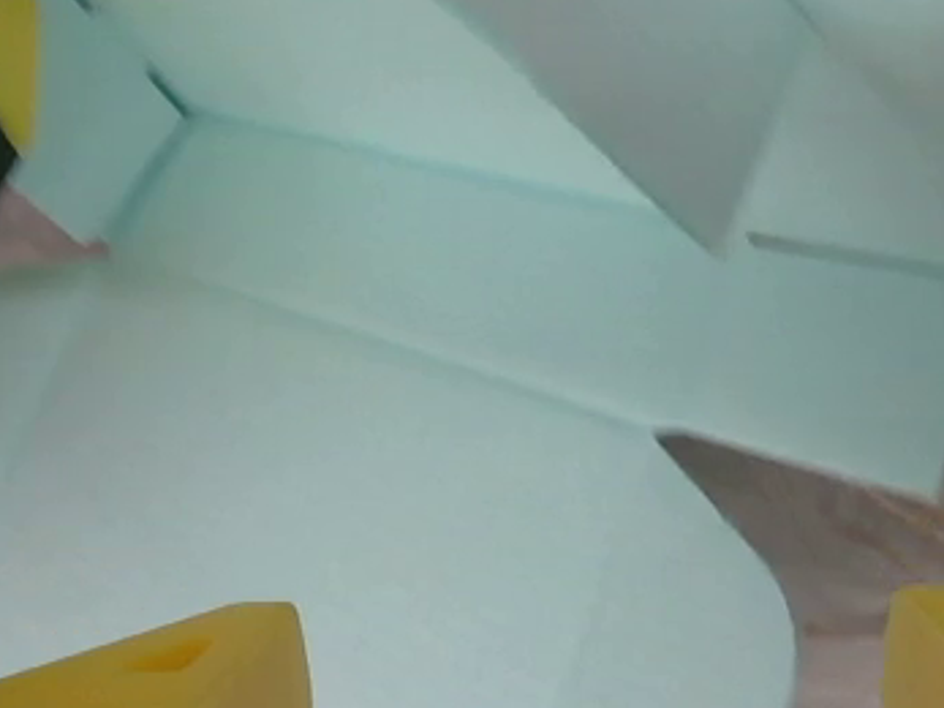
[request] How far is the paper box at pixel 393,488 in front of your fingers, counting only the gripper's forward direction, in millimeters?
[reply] 89 mm.
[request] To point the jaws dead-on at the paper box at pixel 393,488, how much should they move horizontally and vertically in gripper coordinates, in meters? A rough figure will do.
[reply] Left by 0.04 m; down by 0.05 m.
